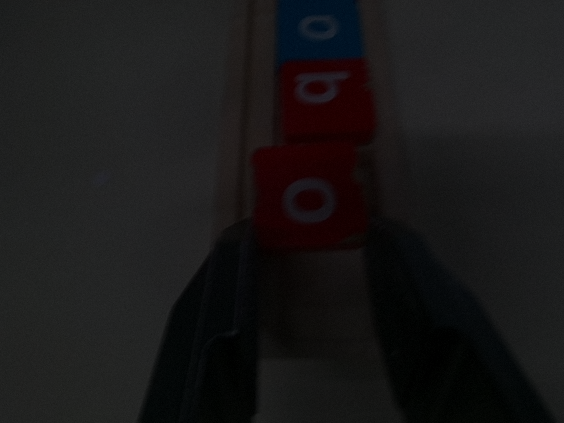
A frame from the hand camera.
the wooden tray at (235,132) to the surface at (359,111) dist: 42 millimetres
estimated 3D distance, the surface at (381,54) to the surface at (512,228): 78 millimetres
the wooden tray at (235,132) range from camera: 117 millimetres
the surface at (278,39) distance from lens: 129 millimetres
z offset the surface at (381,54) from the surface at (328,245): 40 millimetres
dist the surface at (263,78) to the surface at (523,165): 95 millimetres
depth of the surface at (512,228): 107 millimetres
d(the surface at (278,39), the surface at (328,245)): 83 millimetres
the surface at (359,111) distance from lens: 116 millimetres
